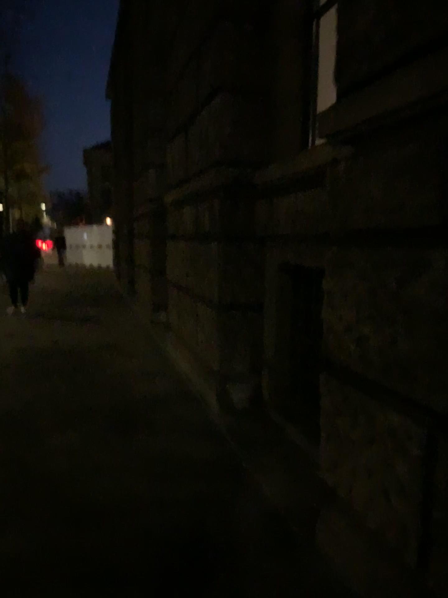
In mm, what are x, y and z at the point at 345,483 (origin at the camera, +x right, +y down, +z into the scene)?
(461, 720, 1889)

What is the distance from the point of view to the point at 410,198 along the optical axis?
1463 mm

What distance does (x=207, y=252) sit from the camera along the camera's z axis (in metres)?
4.05

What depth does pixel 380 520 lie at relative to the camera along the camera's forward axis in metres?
1.67

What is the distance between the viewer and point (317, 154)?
2.61 meters

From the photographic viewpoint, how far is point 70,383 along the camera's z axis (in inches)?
176

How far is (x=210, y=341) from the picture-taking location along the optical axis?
13.5 feet

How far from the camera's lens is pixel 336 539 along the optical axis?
1.95 m

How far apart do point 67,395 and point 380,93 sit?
137 inches

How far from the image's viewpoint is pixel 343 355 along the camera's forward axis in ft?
6.16

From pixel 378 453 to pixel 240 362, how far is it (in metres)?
2.10

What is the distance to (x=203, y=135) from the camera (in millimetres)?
3984

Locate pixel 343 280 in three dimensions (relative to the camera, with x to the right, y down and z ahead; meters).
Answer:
(0.45, -0.05, 1.88)

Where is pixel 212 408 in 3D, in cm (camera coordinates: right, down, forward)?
(-8, 88, 381)
